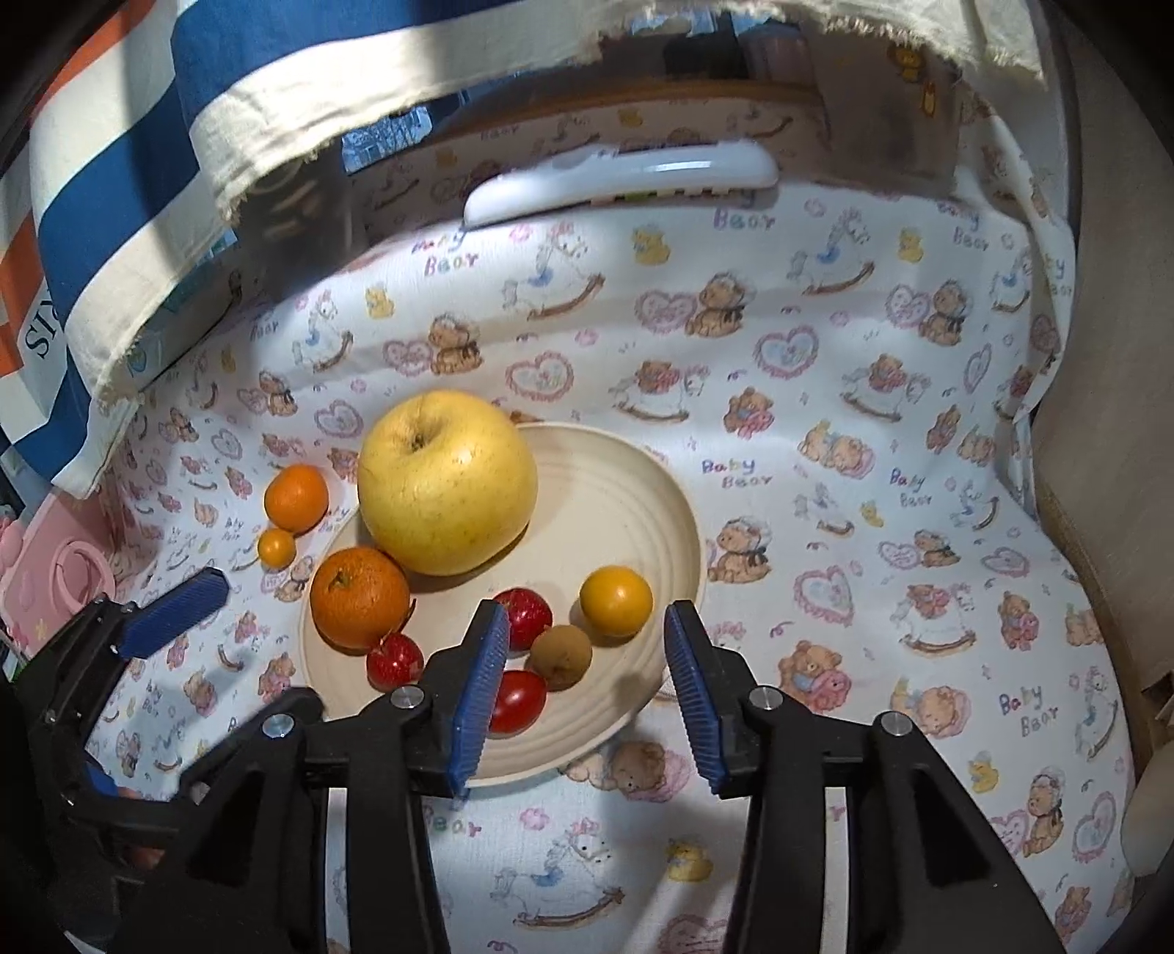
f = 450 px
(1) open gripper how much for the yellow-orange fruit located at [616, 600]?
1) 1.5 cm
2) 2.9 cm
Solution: 2) 2.9 cm
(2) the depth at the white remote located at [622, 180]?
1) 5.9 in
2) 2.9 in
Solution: 1) 5.9 in
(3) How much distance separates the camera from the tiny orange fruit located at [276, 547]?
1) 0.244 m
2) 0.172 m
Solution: 1) 0.244 m
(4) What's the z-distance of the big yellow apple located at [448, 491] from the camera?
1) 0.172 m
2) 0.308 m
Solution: 1) 0.172 m
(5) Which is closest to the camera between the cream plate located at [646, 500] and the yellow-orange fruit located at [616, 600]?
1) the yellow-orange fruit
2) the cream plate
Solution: 1) the yellow-orange fruit
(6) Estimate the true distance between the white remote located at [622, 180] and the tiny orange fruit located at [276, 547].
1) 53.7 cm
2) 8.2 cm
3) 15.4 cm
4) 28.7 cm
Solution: 4) 28.7 cm
